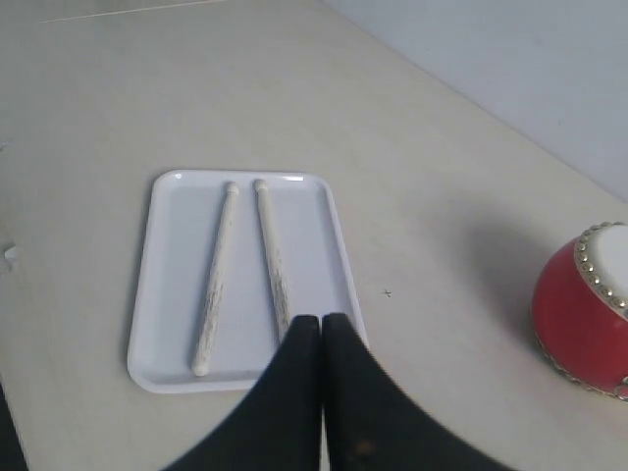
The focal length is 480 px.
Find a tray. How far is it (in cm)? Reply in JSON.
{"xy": [170, 285], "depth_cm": 43.9}
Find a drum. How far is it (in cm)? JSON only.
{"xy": [588, 314], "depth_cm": 38.2}
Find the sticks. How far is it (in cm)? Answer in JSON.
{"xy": [216, 277], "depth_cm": 45.0}
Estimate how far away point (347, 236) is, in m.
0.517
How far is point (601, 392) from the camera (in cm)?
41.0
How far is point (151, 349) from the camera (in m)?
0.392
